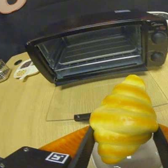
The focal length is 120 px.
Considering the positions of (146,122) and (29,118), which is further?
(29,118)

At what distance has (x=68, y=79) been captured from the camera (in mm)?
329

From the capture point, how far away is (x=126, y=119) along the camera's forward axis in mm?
100

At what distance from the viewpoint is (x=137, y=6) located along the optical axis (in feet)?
1.715

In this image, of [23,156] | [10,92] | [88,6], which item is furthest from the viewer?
[88,6]

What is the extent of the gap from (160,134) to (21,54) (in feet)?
2.541

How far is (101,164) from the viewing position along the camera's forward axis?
0.540 ft

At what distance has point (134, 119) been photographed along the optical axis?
0.322 feet

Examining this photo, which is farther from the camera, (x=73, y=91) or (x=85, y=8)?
(x=85, y=8)

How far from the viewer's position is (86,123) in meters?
0.241

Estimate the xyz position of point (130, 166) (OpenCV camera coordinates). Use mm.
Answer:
(75, 142, 148)

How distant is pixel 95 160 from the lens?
0.173 metres

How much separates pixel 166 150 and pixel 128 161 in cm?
11.2

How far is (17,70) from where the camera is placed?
0.467 m

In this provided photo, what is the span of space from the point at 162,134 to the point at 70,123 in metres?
0.196

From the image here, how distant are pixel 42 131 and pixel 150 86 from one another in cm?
28.4

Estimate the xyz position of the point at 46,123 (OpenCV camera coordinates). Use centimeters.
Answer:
(-9.3, 9.4, 26.2)
